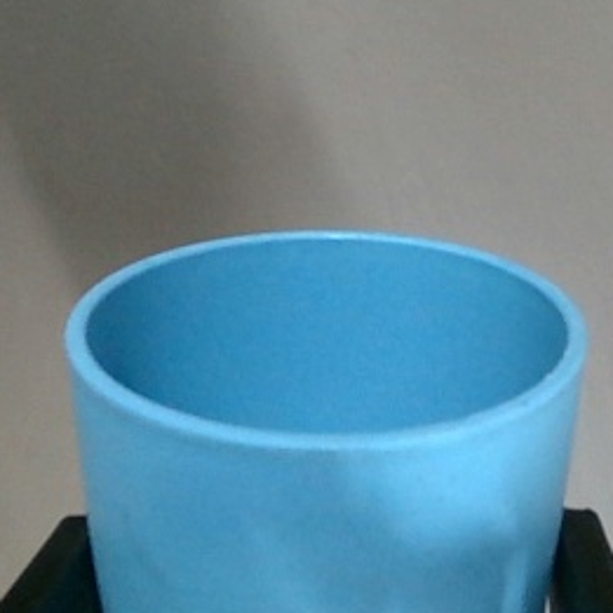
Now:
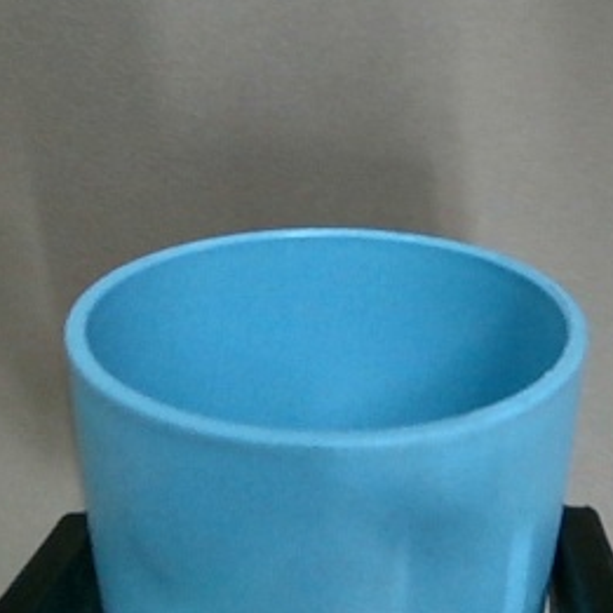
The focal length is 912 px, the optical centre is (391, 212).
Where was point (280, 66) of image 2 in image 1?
out of view
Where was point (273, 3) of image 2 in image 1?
out of view
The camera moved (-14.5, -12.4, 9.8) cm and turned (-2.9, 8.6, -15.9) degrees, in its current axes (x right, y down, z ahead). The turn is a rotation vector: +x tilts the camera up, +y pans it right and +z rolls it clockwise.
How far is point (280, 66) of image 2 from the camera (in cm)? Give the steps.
In image 1: out of view, so can't triangulate
Depth ≈ 18.5 cm
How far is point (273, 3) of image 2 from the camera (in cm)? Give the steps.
In image 1: out of view, so can't triangulate
Depth ≈ 18.4 cm
